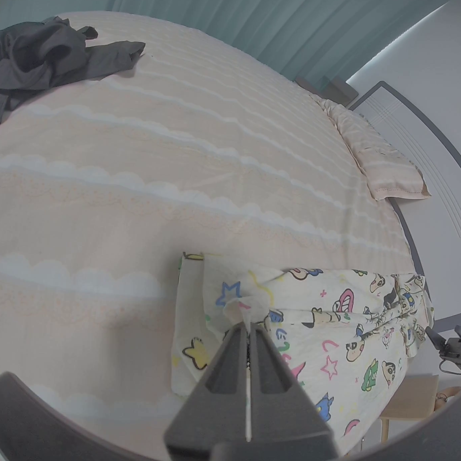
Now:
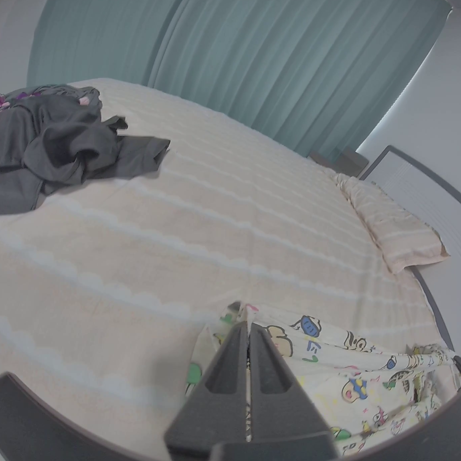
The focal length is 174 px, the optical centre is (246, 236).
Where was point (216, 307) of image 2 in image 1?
[206, 189]
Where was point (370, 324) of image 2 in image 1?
[357, 233]
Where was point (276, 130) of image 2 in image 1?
[260, 51]
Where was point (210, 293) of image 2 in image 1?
[199, 175]
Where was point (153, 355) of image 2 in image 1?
[138, 237]
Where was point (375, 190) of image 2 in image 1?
[363, 121]
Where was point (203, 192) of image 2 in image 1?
[184, 89]
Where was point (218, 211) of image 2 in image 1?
[202, 106]
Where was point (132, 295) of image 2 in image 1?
[110, 176]
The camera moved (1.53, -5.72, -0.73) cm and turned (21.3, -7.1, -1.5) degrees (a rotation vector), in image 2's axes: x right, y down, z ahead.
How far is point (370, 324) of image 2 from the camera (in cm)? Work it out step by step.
In image 1: (357, 233)
Lens distortion: too large to triangulate
Depth by eye ≈ 25.7 cm
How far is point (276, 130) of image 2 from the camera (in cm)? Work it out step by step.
In image 1: (260, 51)
Lens distortion: too large to triangulate
Depth by eye ≈ 123.0 cm
